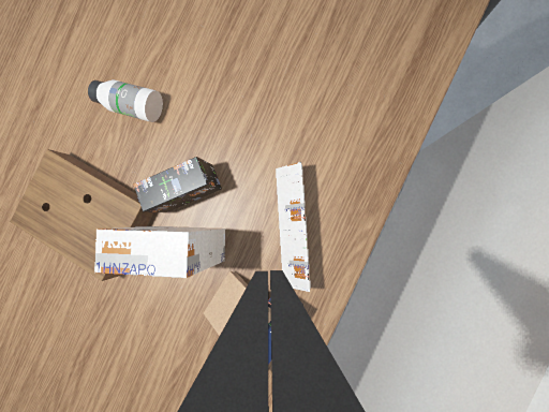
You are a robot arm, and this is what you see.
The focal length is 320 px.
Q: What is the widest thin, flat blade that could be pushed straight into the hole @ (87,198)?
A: Approx. 1.3 centimeters.
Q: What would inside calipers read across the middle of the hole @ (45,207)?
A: Approx. 1.2 centimeters.
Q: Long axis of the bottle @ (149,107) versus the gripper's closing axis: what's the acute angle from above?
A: Approx. 17°.
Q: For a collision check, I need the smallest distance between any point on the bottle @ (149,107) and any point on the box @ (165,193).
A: Approx. 8.3 centimeters.
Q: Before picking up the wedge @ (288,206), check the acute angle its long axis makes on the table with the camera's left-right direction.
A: Approx. 86°.
